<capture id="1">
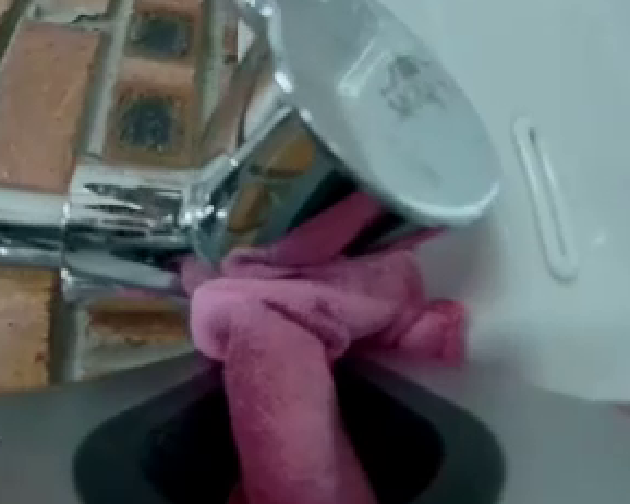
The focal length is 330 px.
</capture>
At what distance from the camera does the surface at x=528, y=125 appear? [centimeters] 8.6
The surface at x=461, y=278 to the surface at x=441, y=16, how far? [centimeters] 10.0
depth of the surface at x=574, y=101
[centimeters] 7.6
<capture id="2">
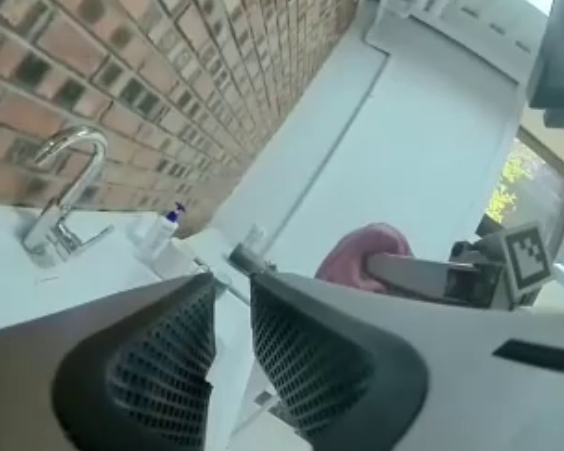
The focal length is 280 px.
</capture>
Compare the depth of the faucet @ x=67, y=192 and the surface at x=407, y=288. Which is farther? faucet @ x=67, y=192
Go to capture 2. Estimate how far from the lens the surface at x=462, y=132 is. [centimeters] 173.5
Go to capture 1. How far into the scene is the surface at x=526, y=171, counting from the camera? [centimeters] 8.8
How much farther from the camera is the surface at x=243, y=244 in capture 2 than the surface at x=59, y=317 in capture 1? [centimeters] 143.3
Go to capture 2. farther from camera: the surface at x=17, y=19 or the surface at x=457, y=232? surface at x=457, y=232
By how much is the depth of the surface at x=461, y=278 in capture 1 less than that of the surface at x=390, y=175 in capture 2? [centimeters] 164.8
